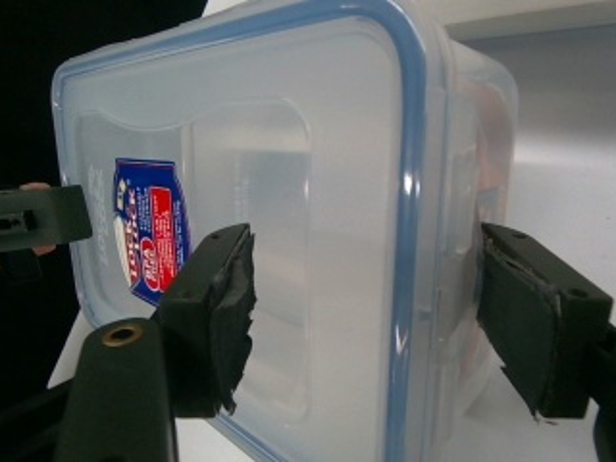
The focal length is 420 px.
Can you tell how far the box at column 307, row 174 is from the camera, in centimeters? roughly 9.7 centimeters
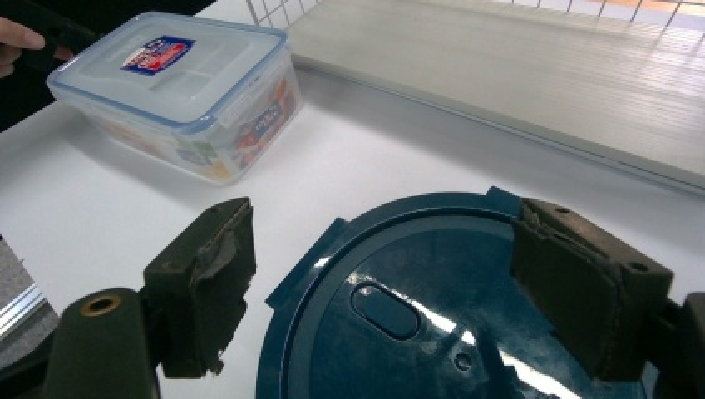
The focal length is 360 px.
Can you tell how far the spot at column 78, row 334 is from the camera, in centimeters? roughly 5.7 centimeters
